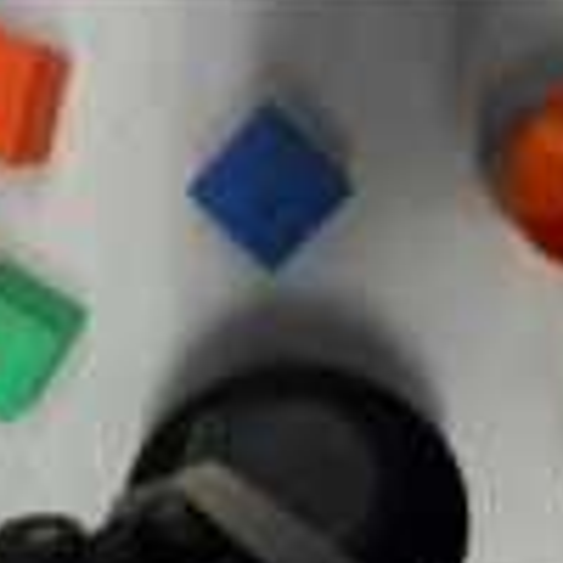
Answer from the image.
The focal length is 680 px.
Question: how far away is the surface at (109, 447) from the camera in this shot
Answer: Roughly 38.7 cm from the viewpoint.

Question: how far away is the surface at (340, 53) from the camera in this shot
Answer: Roughly 34.9 cm from the viewpoint.

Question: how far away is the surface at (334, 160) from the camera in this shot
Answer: Roughly 35.7 cm from the viewpoint.

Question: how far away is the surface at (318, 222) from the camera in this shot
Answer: Roughly 31.6 cm from the viewpoint.

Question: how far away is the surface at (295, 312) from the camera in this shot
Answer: Roughly 37.2 cm from the viewpoint.

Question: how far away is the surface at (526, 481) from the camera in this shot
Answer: Roughly 38.6 cm from the viewpoint.

